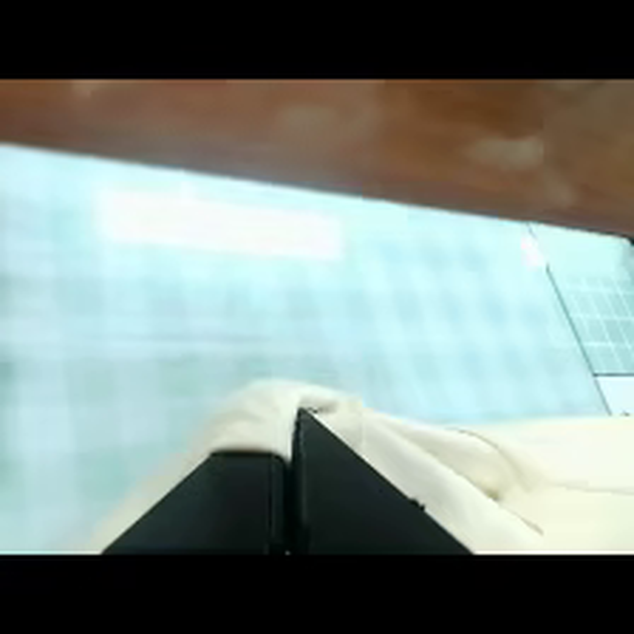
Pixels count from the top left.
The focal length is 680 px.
What's the camera's distance to the spot at [210, 202] (centimetres)? Format: JSON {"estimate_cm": 70.6}
How far apart are the spot at [284, 191] and the spot at [100, 185] in real space, point to point (centimetres)? Format: JSON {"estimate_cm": 21.8}
Find the depth of the spot at [100, 185]. Report lengths in centimetres. Format: JSON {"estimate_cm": 64.3}
What's the camera depth reading for the spot at [188, 425] (centimetres)? Format: JSON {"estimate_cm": 58.0}
